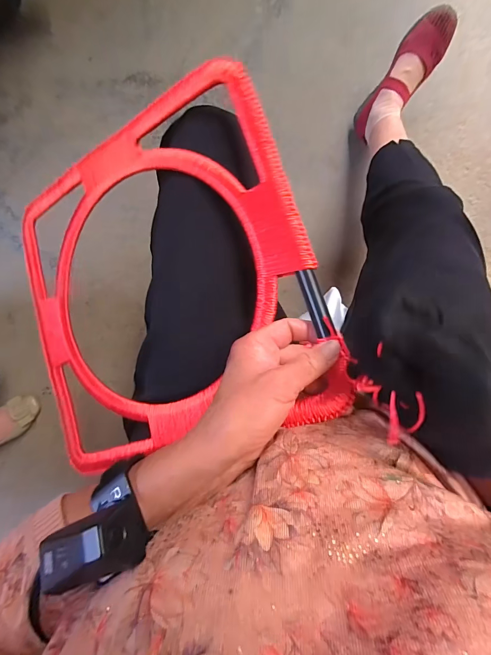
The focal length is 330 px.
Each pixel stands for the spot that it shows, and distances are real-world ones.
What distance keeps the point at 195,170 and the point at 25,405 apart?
881mm

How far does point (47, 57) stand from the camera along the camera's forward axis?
91.0cm

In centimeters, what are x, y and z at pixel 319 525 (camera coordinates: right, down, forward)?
(4.2, 11.2, 18.4)

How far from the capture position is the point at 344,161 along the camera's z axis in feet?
2.68

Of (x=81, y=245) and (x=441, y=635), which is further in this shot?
(x=81, y=245)

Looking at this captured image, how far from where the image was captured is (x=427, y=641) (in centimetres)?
12.8

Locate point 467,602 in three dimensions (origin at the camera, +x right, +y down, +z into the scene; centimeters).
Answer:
(9.5, 11.7, 13.8)

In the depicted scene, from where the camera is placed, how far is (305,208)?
830 mm

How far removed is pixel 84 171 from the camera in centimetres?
35.5

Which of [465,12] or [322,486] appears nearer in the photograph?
[322,486]

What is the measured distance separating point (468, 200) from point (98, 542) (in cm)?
92.7

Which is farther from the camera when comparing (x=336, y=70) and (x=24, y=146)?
(x=24, y=146)

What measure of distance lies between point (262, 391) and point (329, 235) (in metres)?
0.69

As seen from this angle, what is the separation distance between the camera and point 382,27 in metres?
0.83

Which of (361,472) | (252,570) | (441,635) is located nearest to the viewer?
(441,635)

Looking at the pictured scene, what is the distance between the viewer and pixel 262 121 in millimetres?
281

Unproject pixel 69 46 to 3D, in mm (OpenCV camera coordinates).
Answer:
(-496, -789, 914)

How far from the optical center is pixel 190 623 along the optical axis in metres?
0.15

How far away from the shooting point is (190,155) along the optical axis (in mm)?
306

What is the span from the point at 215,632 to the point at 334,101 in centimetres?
101.6

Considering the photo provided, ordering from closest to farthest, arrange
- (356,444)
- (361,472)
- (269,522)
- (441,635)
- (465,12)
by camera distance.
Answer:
1. (441,635)
2. (269,522)
3. (361,472)
4. (356,444)
5. (465,12)

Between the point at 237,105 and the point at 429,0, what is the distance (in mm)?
931

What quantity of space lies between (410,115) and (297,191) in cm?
31.4
